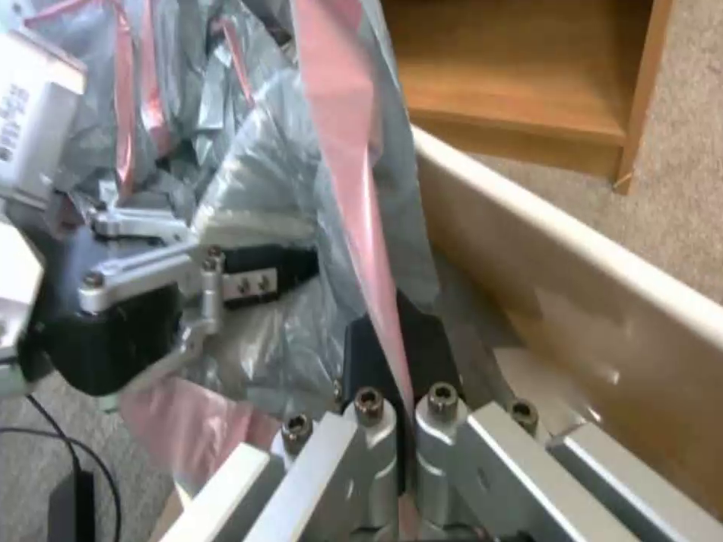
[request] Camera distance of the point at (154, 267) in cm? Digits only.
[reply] 13.7
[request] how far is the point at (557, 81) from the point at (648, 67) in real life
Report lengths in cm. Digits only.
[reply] 12.0
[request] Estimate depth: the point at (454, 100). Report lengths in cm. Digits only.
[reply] 50.8
